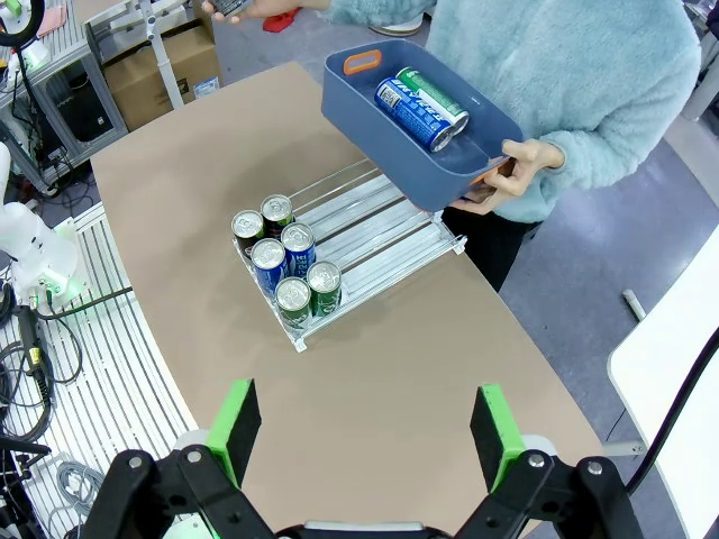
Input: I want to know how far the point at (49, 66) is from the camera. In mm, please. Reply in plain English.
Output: Its depth is about 1144 mm.
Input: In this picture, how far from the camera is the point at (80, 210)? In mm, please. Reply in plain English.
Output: Estimated at 1690 mm.
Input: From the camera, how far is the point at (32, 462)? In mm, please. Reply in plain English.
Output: About 639 mm from the camera.
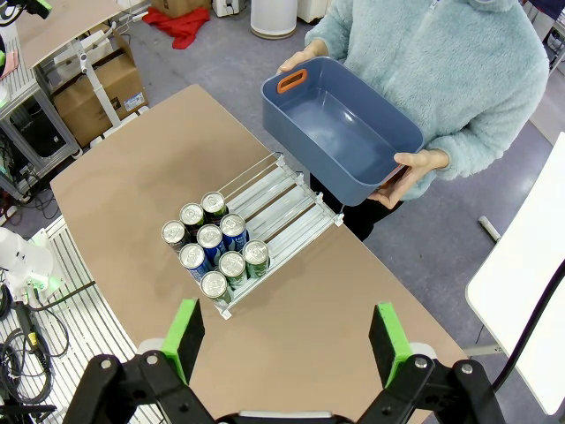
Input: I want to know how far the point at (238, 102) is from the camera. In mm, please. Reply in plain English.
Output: Its depth is about 2081 mm.
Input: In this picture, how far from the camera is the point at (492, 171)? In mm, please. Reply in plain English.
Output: Estimated at 2031 mm.
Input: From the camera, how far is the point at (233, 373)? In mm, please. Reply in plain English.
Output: About 649 mm from the camera.
